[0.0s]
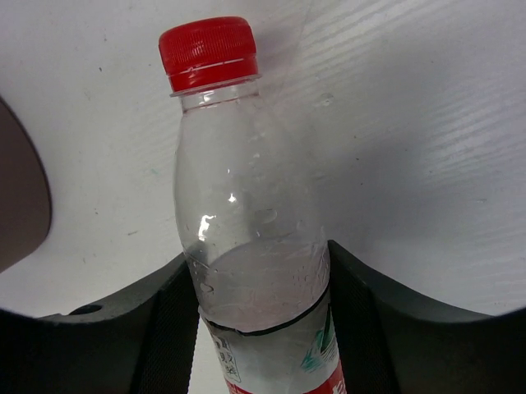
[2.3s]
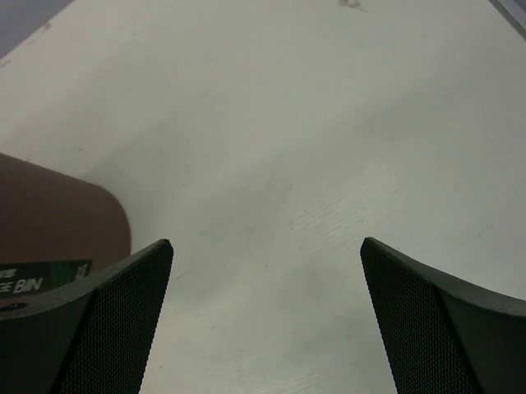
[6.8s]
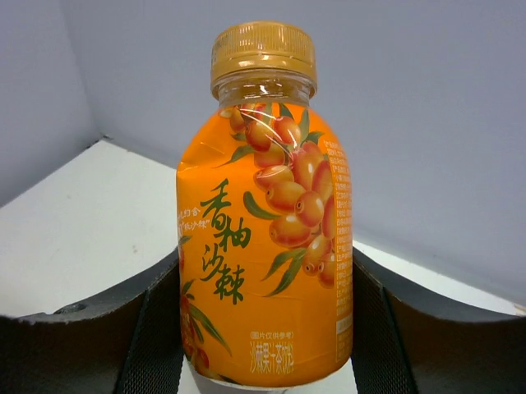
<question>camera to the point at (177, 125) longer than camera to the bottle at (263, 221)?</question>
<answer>yes</answer>
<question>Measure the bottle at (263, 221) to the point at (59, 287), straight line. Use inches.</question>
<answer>24.4</answer>
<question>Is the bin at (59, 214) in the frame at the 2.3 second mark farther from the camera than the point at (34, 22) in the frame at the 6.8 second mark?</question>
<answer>no</answer>
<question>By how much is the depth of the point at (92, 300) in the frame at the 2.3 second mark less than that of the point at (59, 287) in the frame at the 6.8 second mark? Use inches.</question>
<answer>18.9</answer>
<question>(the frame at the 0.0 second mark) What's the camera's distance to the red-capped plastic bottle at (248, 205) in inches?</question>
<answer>3.9</answer>
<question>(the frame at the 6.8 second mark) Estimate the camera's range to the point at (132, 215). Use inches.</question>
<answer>27.4</answer>
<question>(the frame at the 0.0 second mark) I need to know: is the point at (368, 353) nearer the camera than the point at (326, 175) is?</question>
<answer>yes</answer>
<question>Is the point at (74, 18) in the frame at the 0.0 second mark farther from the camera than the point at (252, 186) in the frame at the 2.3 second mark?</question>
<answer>no</answer>
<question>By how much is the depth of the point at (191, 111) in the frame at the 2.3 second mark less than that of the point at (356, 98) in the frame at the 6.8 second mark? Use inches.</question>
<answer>7.0</answer>
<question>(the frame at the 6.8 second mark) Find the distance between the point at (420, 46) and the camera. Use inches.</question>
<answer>18.2</answer>
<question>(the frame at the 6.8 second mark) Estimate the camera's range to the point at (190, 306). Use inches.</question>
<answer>2.9</answer>
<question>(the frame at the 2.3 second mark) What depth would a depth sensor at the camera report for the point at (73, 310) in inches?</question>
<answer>3.0</answer>
